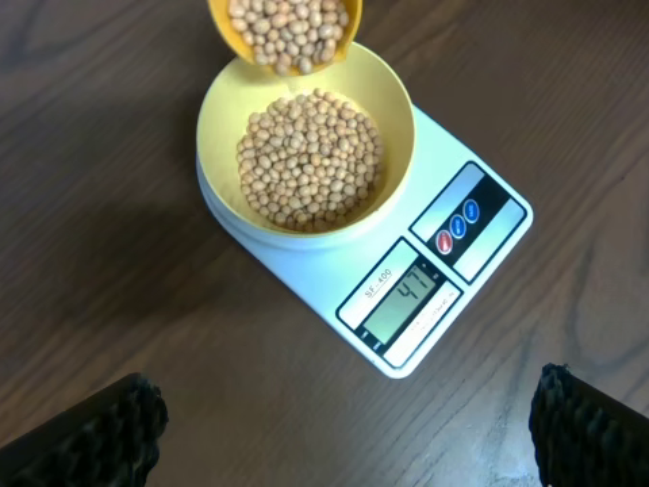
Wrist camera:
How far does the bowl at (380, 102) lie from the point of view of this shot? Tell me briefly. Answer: The estimated depth of the bowl at (380, 102) from the camera is 26.6 centimetres.
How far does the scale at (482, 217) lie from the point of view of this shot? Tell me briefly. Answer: The estimated depth of the scale at (482, 217) from the camera is 29.4 centimetres.
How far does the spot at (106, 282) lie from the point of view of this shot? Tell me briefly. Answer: The estimated depth of the spot at (106, 282) from the camera is 30.9 centimetres.
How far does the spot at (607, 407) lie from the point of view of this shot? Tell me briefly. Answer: The estimated depth of the spot at (607, 407) from the camera is 7.3 centimetres.
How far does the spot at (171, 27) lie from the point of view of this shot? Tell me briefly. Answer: The estimated depth of the spot at (171, 27) from the camera is 35.5 centimetres.
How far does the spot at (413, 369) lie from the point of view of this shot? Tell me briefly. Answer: The estimated depth of the spot at (413, 369) from the camera is 28.8 centimetres.
